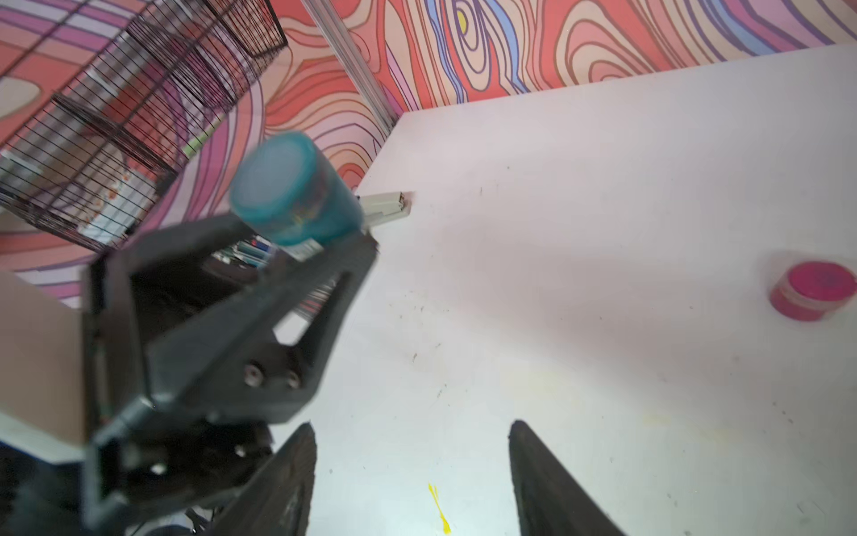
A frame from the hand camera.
Q1. Quick one: depth of the teal lid seen at x=275, y=172?
A) 20 centimeters
B) 9 centimeters
C) 4 centimeters
D) 2 centimeters
A1. B)

Q2. From the wrist camera view, is the teal lid seen at x=275, y=172 on the gripper's left side?
A) No
B) Yes
A2. B)

Q3. What up/down adjustment of the end effector, in its own frame, centers it on the teal lid seen at x=275, y=172?
A) 7 centimeters down
B) 7 centimeters up
A3. B)

